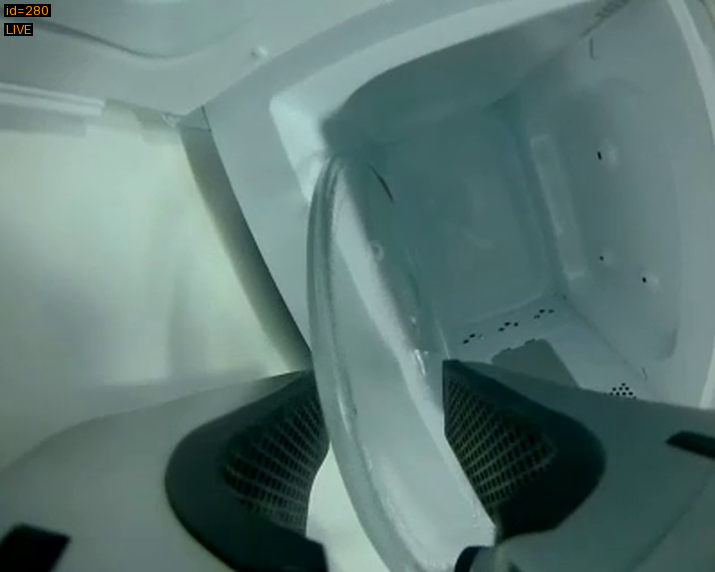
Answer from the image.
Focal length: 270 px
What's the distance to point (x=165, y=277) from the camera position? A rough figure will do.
9cm
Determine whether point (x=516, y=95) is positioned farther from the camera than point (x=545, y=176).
no
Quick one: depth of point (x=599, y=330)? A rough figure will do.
24cm
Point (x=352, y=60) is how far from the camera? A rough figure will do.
8cm
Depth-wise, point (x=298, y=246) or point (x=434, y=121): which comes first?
point (x=298, y=246)
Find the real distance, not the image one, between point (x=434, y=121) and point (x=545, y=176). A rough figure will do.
15cm
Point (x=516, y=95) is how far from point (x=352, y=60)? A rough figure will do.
24cm
